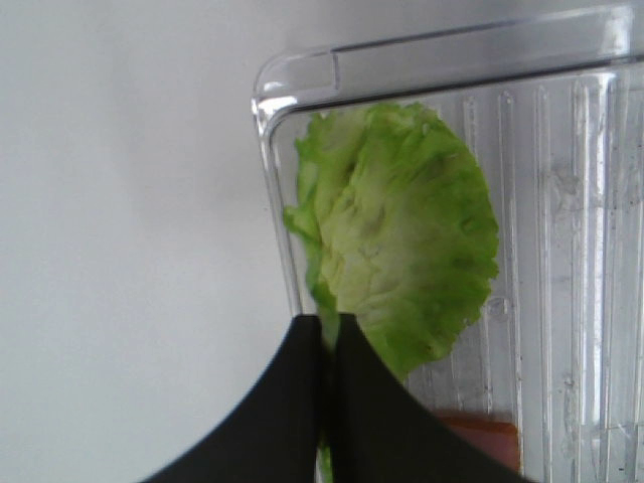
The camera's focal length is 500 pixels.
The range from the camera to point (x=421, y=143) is 15.2cm.
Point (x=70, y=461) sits 21.3cm from the camera.
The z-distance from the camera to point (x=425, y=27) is 15.7cm.
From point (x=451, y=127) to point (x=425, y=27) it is 3.3cm.
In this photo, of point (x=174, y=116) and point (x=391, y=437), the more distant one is point (x=174, y=116).
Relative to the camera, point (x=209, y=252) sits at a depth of 18.2cm.
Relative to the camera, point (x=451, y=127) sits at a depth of 16.6cm.
